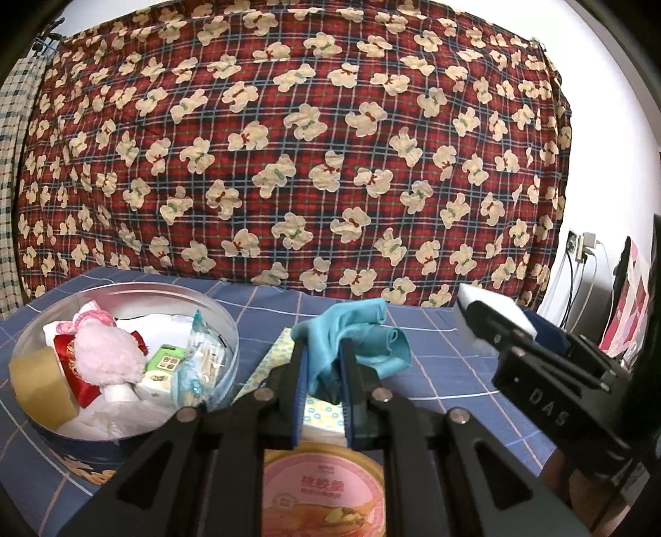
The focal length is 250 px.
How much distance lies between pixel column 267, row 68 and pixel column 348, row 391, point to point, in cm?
54.4 cm

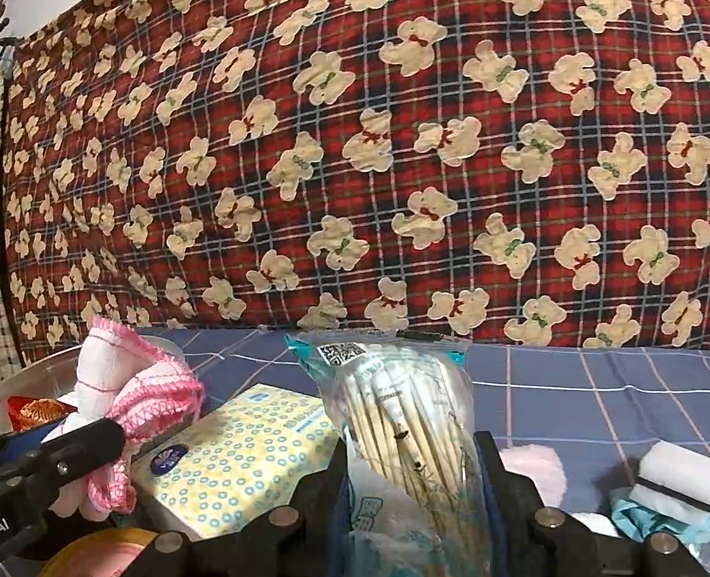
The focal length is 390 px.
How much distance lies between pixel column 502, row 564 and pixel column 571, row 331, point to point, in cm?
43.9 cm

